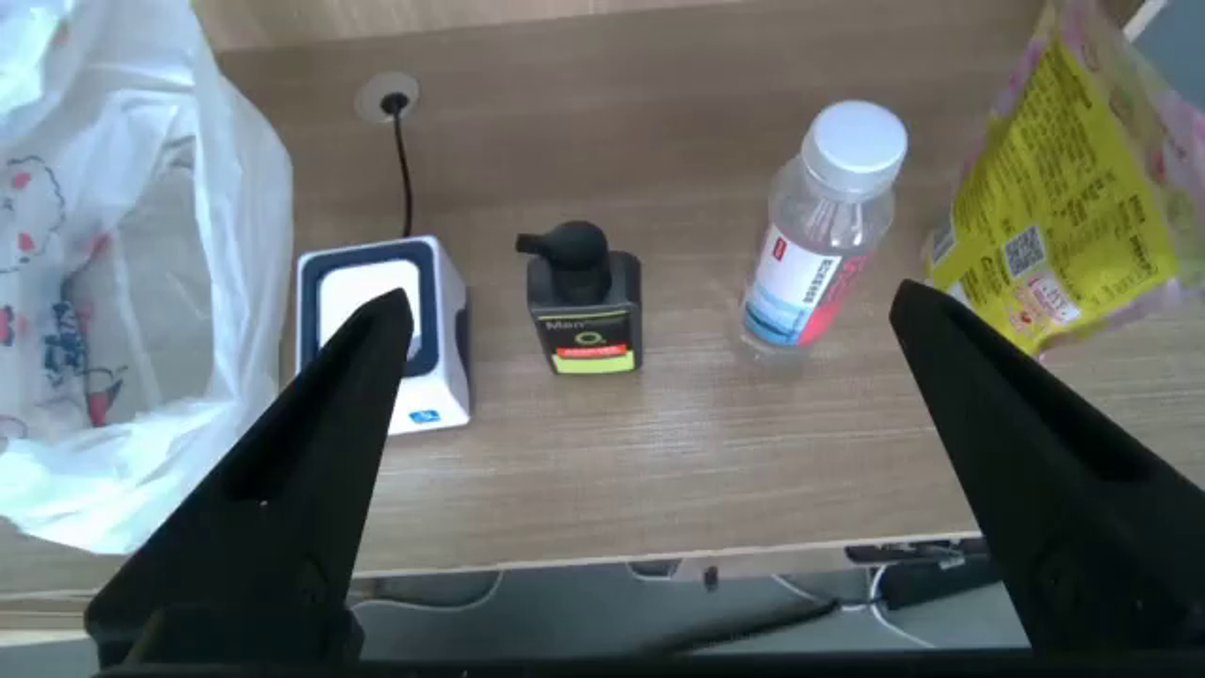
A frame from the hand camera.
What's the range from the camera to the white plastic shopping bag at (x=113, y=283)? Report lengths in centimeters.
47.6 cm
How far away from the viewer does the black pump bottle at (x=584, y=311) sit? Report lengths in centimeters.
33.8 cm
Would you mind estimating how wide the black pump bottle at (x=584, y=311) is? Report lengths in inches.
2.5 in
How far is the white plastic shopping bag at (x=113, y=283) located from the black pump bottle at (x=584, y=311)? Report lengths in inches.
15.8 in
